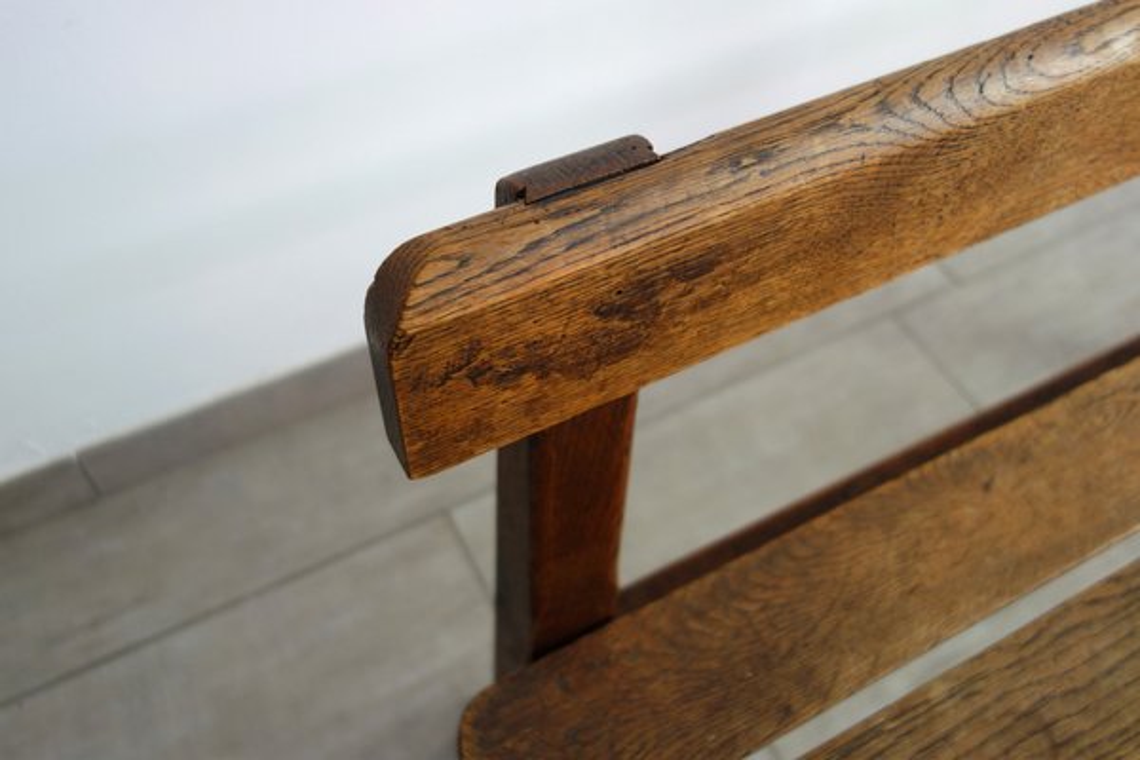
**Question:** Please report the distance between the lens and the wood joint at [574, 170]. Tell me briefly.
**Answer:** Close to 651 mm.

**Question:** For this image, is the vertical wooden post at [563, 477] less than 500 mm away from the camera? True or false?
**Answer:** false

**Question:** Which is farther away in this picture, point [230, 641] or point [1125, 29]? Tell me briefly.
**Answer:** Point [230, 641] is further.

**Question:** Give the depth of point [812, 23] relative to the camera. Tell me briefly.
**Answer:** 1072 mm or so.

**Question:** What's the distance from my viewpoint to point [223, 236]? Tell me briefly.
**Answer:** About 1001 mm from the camera.

